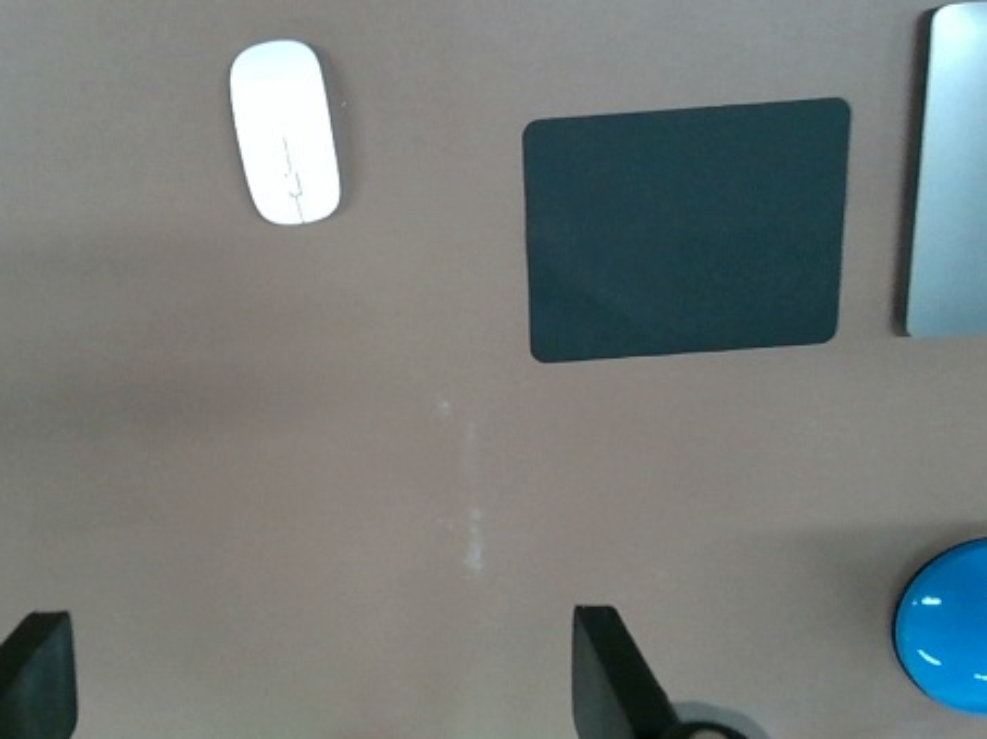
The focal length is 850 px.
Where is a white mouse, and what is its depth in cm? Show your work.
Pixel: (279, 98)
Endpoints: (270, 41), (298, 221)
Size in pixels = √((298 − 270)² + (221 − 41)²) = 182 px
Real size ≈ 11.2 cm
Depth = focal length × real size / size in pixels = 850 × 11.2 / 182 = 52.3 cm
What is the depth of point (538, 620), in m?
0.629
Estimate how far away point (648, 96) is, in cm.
52.6
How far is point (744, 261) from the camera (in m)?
0.553
